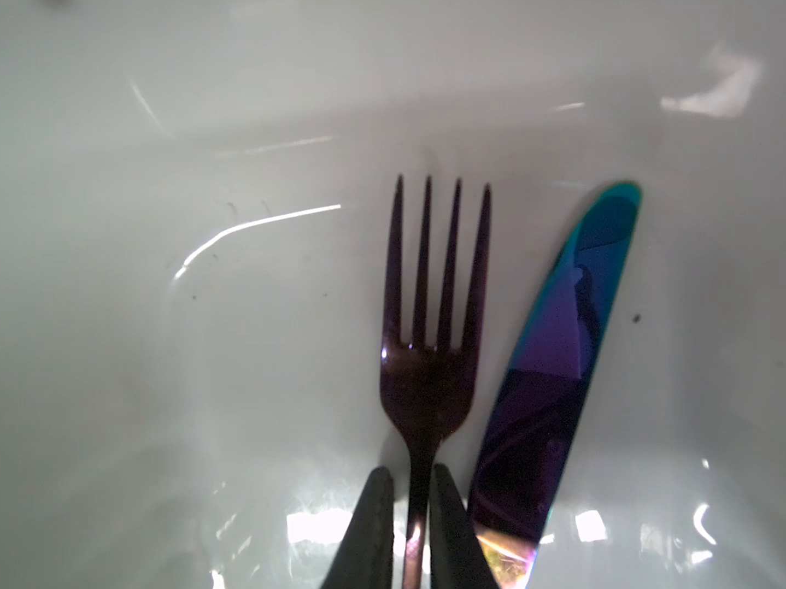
the fork at <426, 376> forward distance from tips along the approach axis: 0.3 inches
pre-approach fingertip alignment for the fork at <426, 376>: 0.2 inches to the right, 1.2 inches up
estimated depth of the knife at <535, 417>: 3.4 inches
the knife at <535, 417> lateral position vs fingertips: 1.2 inches to the right
